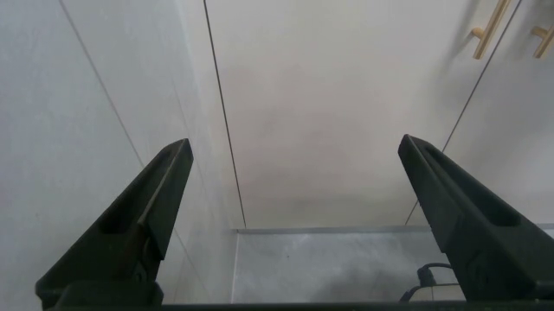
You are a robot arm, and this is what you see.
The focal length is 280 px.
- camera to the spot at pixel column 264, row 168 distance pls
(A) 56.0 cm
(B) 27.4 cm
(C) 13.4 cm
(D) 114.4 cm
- (A) 56.0 cm
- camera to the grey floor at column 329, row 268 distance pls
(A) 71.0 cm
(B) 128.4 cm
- (A) 71.0 cm
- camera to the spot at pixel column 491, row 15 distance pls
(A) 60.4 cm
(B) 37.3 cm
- (B) 37.3 cm
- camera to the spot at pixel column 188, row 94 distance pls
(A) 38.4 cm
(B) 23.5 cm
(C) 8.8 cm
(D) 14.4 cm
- (A) 38.4 cm
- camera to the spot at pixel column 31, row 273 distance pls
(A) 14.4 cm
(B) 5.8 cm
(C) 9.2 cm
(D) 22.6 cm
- (A) 14.4 cm
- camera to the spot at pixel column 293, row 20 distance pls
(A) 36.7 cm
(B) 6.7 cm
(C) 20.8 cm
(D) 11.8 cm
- (A) 36.7 cm
